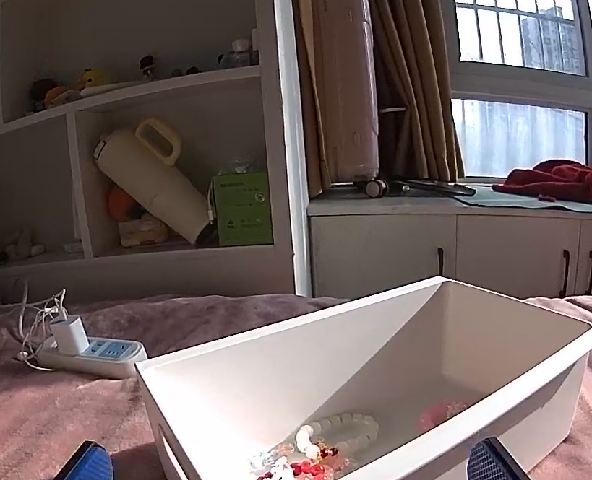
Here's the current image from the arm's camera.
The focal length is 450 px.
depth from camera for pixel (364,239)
1.063 m
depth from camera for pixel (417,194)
1.222 m
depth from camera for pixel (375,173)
1.239 m
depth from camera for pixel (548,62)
1.523 m
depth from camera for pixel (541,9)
1.499 m
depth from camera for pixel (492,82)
1.509 m
